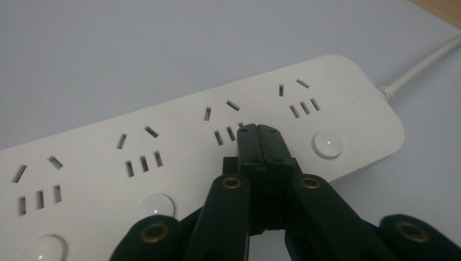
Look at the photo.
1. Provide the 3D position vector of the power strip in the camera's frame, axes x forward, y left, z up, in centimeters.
(10.6, 4.5, -1.7)
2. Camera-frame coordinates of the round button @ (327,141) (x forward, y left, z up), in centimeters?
(11.4, -4.7, -0.6)
